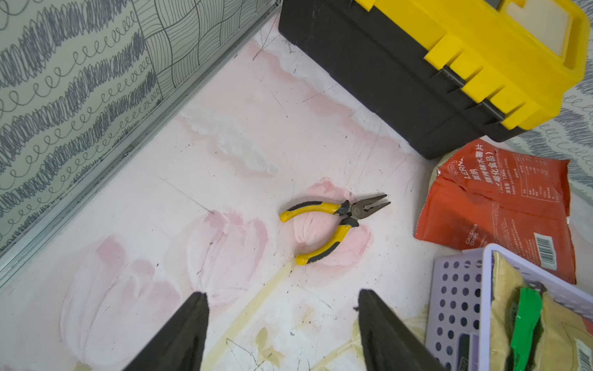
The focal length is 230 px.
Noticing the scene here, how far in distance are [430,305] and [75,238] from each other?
0.419 m

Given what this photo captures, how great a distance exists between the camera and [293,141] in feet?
1.080

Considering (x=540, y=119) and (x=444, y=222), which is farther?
(x=444, y=222)

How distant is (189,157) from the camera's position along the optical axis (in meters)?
0.280

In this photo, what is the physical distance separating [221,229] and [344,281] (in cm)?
16.1

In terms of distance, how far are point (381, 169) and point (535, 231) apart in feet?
0.851

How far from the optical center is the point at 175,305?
234mm

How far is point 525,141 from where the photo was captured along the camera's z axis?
1.588 ft

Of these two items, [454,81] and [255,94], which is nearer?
[454,81]

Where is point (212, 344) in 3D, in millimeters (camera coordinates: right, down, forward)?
(-86, 149, 234)

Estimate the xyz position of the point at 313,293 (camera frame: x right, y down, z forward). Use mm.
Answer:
(18, 118, 277)

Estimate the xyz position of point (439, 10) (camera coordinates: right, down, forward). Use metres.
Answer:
(0.146, -0.169, 0.235)

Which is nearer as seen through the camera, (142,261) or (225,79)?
(142,261)

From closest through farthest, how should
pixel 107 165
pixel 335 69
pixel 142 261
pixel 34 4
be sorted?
pixel 34 4 → pixel 142 261 → pixel 107 165 → pixel 335 69

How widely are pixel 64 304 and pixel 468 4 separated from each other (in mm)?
473

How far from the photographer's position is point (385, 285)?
1.008 ft

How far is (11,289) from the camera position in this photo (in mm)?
200

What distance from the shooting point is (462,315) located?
26.4 cm

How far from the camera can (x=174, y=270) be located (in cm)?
24.2

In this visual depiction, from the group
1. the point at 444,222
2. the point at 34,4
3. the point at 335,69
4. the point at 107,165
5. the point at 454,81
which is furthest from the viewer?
the point at 335,69

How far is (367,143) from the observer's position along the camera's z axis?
366 millimetres

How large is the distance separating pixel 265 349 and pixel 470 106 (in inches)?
13.31

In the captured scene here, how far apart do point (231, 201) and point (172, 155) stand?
9.1cm
